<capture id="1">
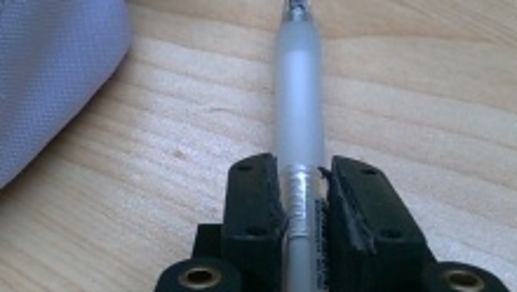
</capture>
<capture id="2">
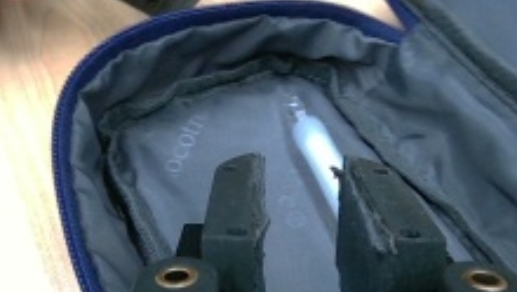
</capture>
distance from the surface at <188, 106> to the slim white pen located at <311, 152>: 48mm
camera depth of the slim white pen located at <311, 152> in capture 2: 181mm
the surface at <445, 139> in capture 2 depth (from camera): 174mm
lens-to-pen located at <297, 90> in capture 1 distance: 111mm
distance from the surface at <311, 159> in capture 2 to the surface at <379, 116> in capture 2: 32mm
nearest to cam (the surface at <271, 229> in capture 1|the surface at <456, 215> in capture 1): the surface at <271, 229> in capture 1
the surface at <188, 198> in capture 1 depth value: 121mm
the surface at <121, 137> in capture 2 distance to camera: 180mm
